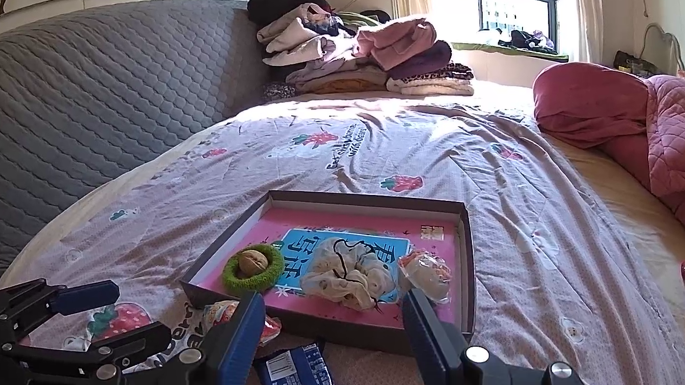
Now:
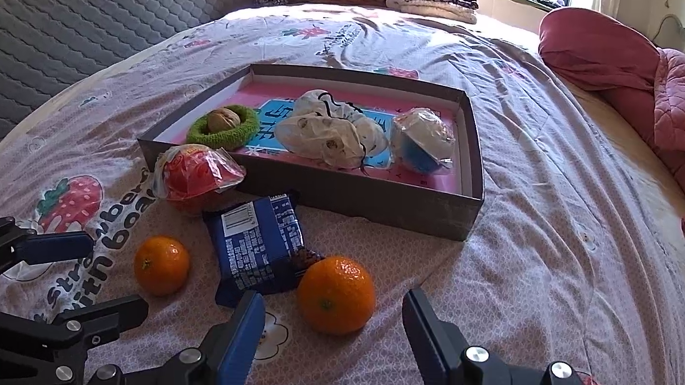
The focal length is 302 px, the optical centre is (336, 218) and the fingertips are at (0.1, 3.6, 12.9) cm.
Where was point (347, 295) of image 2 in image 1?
out of view
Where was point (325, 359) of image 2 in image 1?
out of view
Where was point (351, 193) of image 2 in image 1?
[367, 337]
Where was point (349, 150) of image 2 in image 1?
[363, 304]
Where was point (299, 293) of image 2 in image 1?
out of view
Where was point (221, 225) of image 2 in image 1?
[267, 370]
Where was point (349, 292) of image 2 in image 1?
out of view
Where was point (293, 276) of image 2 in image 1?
out of view
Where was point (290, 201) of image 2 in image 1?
[319, 350]
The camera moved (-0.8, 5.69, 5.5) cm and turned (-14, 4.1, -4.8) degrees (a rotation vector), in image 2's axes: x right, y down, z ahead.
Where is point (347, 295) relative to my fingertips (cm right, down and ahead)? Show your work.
Same point in image 1: out of view, so can't triangulate
Depth by eye ~ 14.1 cm
Right of the camera = (x - centre x) * depth / focal length = (347 - 336) * 14.1 / 302 = 0.5 cm
Down from the camera = (y - centre y) * depth / focal length = (295 - 218) * 14.1 / 302 = 3.6 cm
From the fingertips = (right, down, depth) - fingertips = (0.5, 3.6, 14.1) - (0.1, 3.6, 12.9) = (0.4, 0.0, 1.2) cm
Between the fingers? maybe
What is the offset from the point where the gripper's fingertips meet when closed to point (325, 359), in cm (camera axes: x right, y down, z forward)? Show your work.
Same point in image 1: out of view, so can't triangulate
Depth by eye ~ 14.5 cm
Right of the camera ~ -0.5 cm
Down from the camera ~ 7.4 cm
From the fingertips = (right, down, depth) - fingertips = (-0.5, 7.4, 14.5) - (0.1, 3.6, 12.9) = (-0.6, 3.8, 1.6) cm
Between the fingers? no
